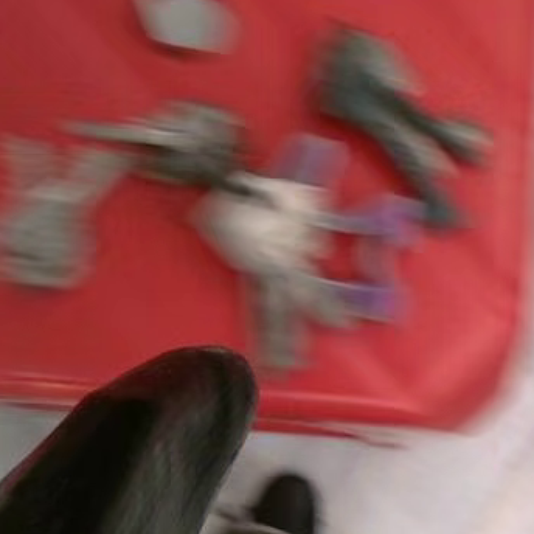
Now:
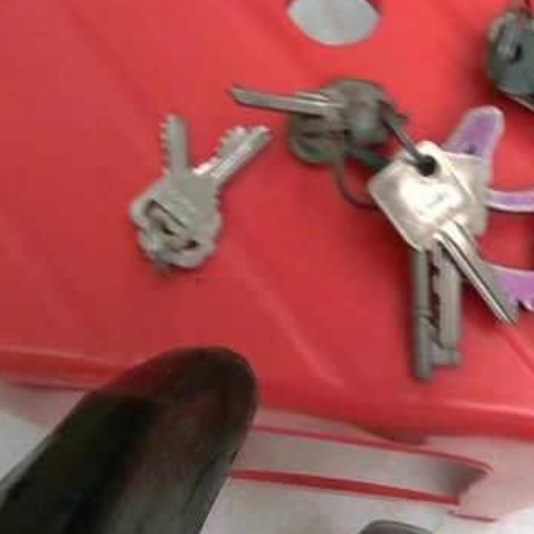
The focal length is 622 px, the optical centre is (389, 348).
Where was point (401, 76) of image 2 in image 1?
[245, 98]
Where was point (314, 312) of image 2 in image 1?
[171, 325]
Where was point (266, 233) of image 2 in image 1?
[124, 253]
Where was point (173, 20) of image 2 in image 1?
[19, 38]
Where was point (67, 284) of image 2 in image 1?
out of view
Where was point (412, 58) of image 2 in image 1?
[255, 78]
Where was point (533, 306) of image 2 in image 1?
[363, 314]
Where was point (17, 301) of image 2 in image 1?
out of view
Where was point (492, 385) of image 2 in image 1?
[330, 383]
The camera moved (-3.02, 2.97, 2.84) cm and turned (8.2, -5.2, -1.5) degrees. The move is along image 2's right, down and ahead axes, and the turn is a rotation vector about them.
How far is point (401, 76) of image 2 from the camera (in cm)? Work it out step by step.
Same point in image 1: (245, 98)
Lens distortion: small
Without the rotation = (245, 98) rotated by (-8.2, 5.2, 1.5) degrees = (314, 197)
Parallax in y = 197 - 76 = 121 px
Pixels from centre = 197 - 348 = -151 px
Depth = (focal length * move down - pixels from centre * move ahead) / parallax = (622 * 2.97 - (-151) * 2.84) / 121 = (1847.34 - (-428.84)) / 121 = 2276.18 / 121 = 18.8 cm
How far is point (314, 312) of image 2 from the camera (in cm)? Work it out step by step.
Same point in image 1: (171, 325)
Lens distortion: small
Without the rotation = (171, 325) rotated by (-8.2, 5.2, 1.5) degrees = (231, 409)
Parallax in y = 409 - 312 = 97 px
Pixels from centre = 409 - 348 = 61 px
Depth = (focal length * move down - pixels from centre * move ahead) / parallax = (622 * 2.97 - 61 * 2.84) / 97 = (1847.34 - 173.24) / 97 = 1674.1 / 97 = 17.3 cm
